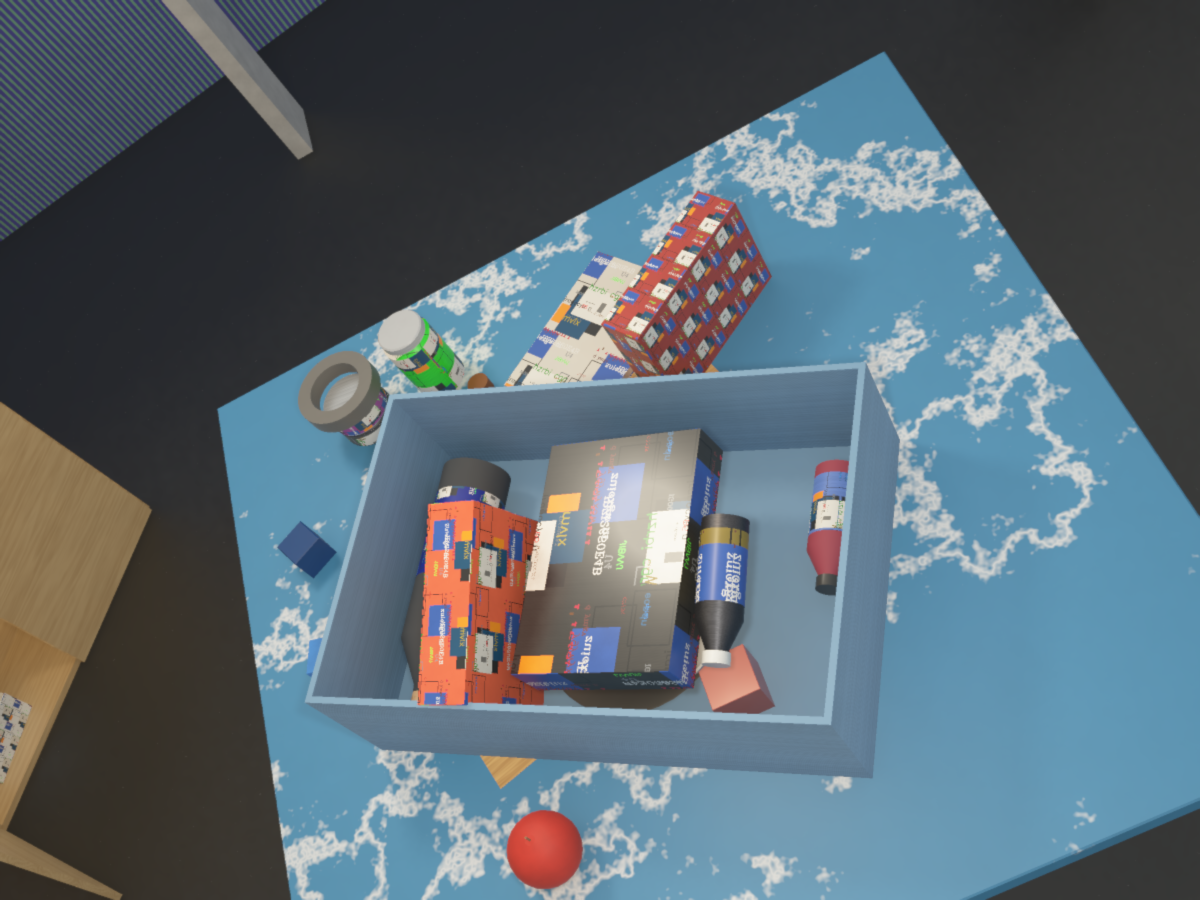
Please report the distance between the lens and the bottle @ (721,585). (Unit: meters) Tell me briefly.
That's 1.44 m.
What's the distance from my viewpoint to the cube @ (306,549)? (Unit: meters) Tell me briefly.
The cube @ (306,549) sits about 1.82 m away.
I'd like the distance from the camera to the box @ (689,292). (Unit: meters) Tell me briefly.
Around 1.68 m.
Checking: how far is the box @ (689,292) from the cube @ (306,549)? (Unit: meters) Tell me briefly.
About 0.61 m.
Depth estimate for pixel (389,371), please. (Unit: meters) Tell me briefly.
It's roughly 1.99 m from the lens.
